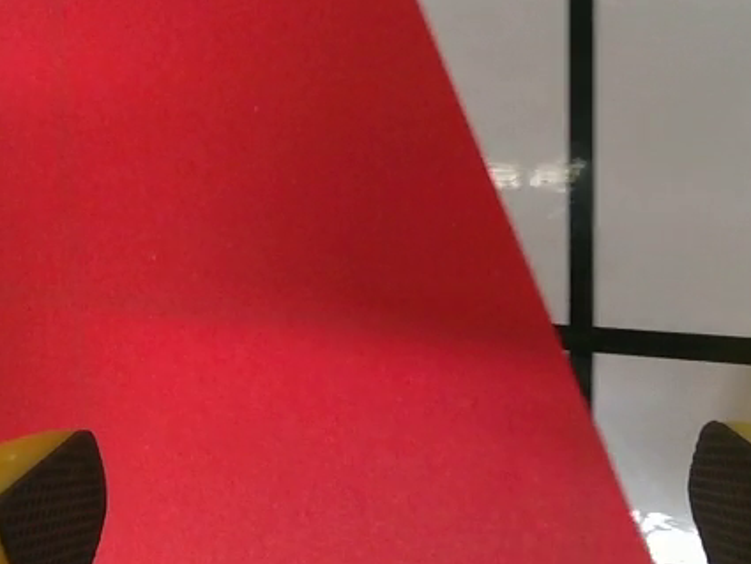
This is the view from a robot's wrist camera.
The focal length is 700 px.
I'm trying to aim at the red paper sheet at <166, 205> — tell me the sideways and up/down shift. Left by 4 cm and up by 1 cm.
